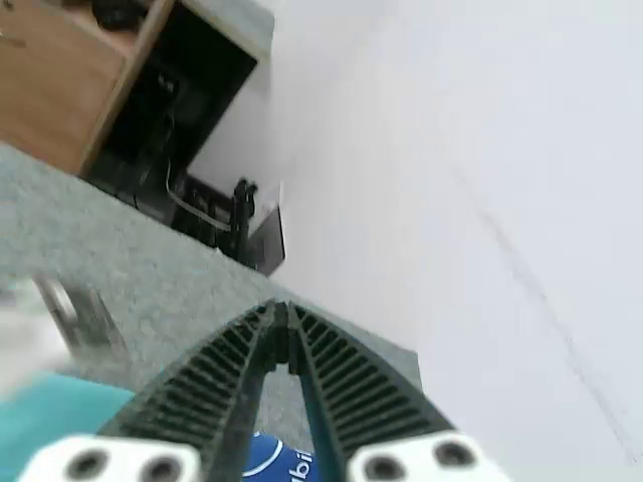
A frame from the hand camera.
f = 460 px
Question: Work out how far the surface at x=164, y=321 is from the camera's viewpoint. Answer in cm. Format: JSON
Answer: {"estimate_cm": 48.6}

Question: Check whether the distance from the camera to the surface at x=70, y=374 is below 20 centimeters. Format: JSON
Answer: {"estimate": false}

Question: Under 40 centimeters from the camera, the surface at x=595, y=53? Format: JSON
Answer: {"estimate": false}

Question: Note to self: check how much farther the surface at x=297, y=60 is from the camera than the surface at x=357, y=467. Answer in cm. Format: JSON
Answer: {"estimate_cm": 166.7}

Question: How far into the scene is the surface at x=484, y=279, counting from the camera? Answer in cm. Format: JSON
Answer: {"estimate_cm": 74.7}

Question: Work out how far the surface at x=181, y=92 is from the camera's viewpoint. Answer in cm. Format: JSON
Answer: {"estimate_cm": 171.3}

